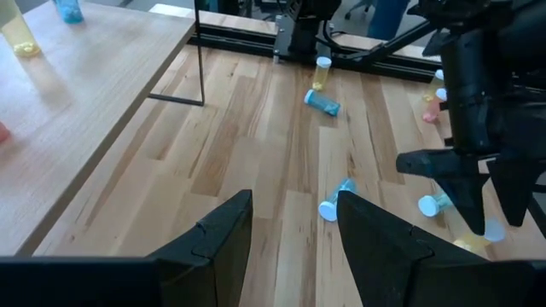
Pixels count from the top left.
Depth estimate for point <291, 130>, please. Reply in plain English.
Relative to the camera, point <291, 130> sits at a depth of 46.3 cm.
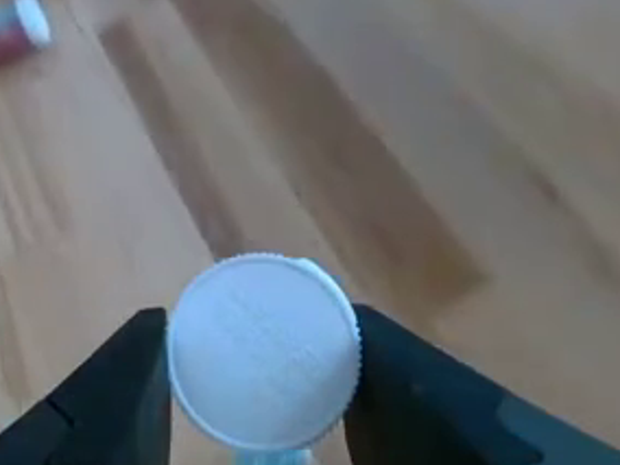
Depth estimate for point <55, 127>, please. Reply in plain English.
Relative to the camera, point <55, 127> sits at a depth of 33.8 cm.
